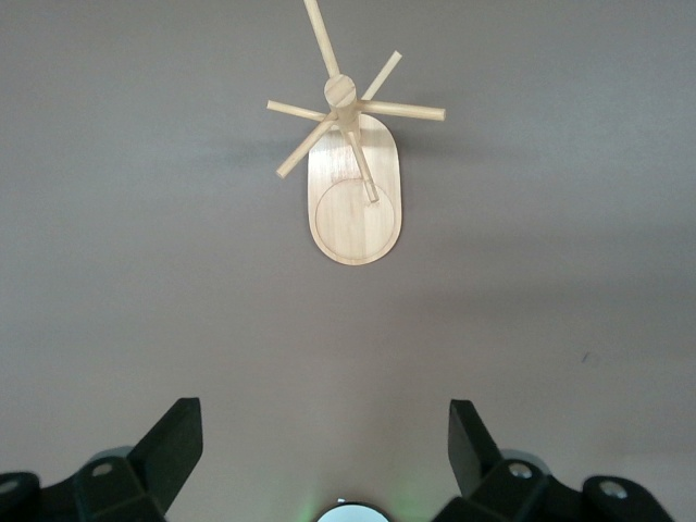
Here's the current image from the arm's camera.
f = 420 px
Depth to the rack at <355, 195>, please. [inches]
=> About 24.3 inches
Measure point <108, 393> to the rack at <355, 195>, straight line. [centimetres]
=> About 52.3 centimetres
